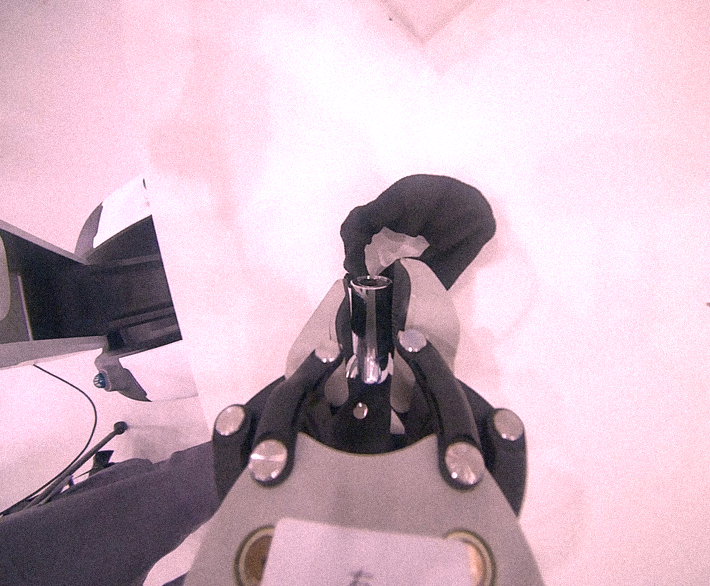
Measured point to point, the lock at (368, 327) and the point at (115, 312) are 781 mm apart.
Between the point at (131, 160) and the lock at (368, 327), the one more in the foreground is the lock at (368, 327).
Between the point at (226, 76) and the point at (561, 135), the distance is 220 mm.
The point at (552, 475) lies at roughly 138 mm from the camera.
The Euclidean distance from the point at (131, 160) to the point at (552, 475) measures 1655 mm.
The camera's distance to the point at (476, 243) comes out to 134 mm.
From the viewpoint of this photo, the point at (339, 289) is 116 mm away.
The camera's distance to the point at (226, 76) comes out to 184 mm.
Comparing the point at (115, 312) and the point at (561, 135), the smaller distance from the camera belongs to the point at (561, 135).
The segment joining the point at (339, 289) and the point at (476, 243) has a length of 73 mm.
